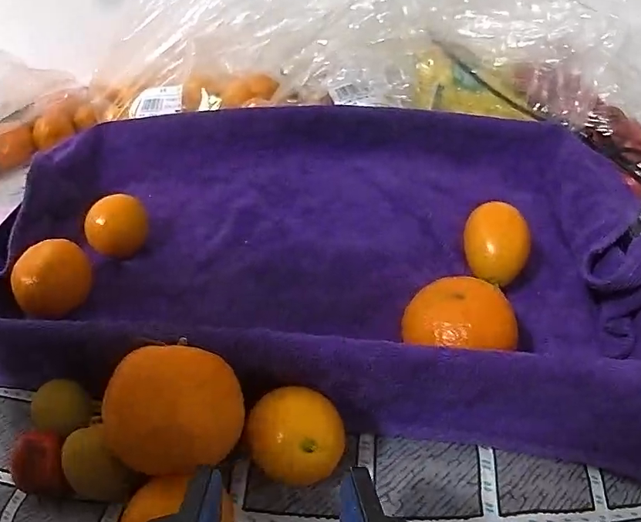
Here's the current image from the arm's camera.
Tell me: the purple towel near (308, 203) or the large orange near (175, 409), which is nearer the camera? the large orange
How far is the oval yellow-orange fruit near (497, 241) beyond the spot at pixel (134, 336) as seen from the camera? 2.0 in
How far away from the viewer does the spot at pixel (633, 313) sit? 6.9 in
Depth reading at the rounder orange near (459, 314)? 6.1 in
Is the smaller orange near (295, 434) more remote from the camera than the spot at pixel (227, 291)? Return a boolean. false
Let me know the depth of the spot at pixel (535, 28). 10.9 in
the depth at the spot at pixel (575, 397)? 5.3 in
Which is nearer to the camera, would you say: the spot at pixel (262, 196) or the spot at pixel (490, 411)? the spot at pixel (490, 411)
